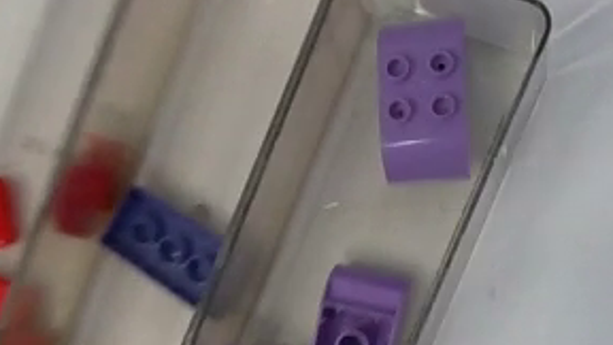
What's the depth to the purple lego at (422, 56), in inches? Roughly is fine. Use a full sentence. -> From where the picture was taken, the purple lego at (422, 56) is about 12 in away.
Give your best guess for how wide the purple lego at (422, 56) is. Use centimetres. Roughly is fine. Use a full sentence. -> In reality, the purple lego at (422, 56) is 3 cm wide.
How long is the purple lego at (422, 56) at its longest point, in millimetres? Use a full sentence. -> At its longest, the purple lego at (422, 56) measures roughly 59 mm.
